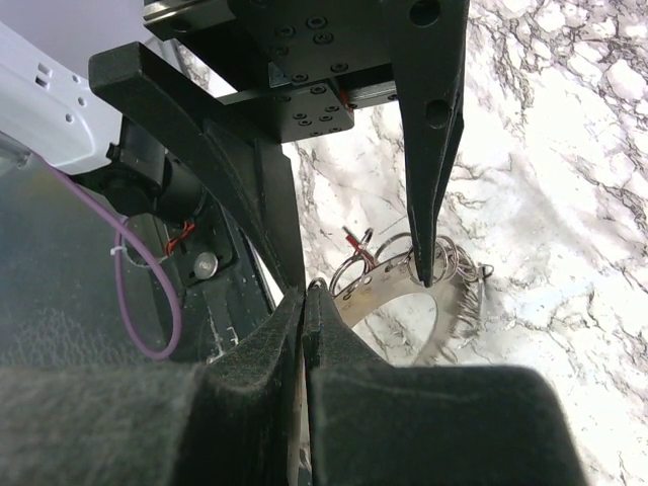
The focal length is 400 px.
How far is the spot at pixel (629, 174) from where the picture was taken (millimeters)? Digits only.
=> 311
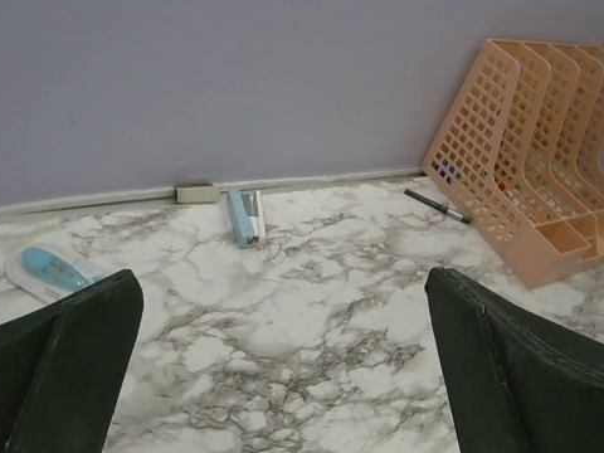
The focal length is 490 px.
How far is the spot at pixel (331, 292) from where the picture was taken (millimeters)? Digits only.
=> 696
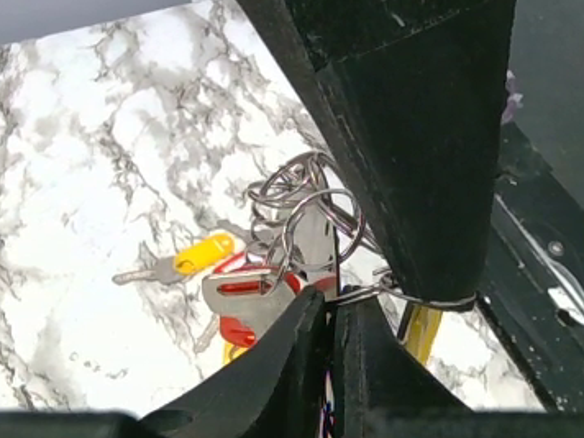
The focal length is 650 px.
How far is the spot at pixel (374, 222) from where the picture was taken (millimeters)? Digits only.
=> 116
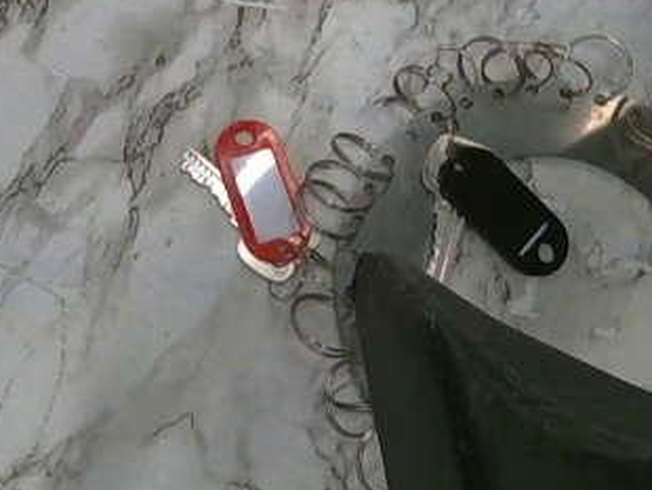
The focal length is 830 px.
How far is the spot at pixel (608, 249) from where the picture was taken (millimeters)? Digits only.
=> 279
